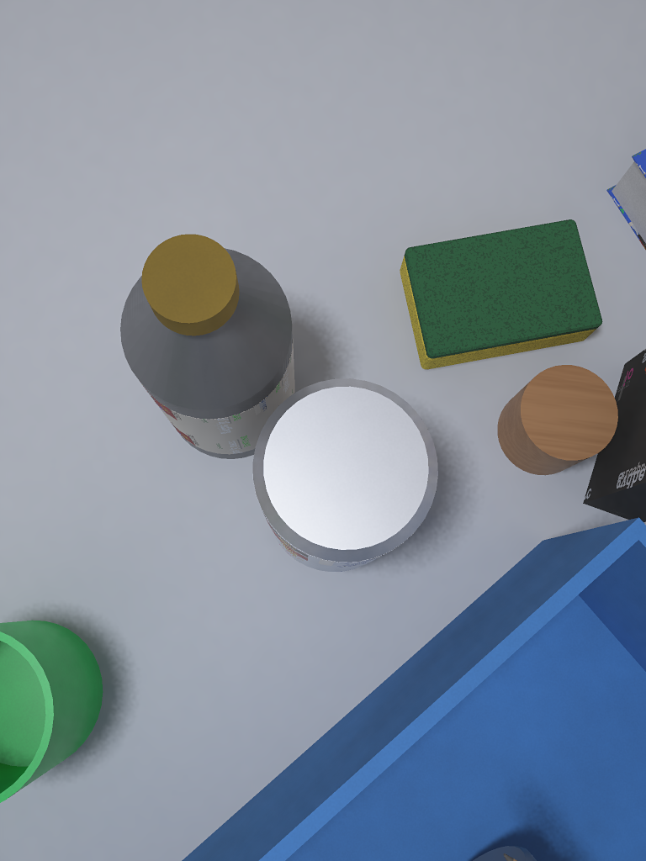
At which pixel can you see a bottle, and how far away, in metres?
(210, 342), 0.283 metres

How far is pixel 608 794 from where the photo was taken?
0.386m

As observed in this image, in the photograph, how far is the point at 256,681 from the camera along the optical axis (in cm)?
39.5

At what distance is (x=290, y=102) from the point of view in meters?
0.455

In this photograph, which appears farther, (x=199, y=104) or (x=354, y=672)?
(x=199, y=104)

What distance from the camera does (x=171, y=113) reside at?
452 millimetres

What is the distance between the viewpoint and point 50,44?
45.8 centimetres

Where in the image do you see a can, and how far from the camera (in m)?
(344,473), 0.292 m

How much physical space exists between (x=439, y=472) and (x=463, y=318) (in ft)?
0.252

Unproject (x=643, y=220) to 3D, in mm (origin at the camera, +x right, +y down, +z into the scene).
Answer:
(167, -109, 434)

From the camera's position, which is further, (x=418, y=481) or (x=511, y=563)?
(x=511, y=563)

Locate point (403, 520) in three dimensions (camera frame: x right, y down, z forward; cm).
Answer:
(2.8, 3.1, 28.9)

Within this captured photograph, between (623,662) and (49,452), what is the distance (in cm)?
29.7

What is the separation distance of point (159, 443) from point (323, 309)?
10.8cm

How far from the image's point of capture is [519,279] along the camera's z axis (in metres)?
0.409

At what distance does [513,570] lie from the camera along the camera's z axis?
39.7cm

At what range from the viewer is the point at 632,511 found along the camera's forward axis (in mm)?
394

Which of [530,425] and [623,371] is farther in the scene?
[623,371]

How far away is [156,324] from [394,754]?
0.539ft
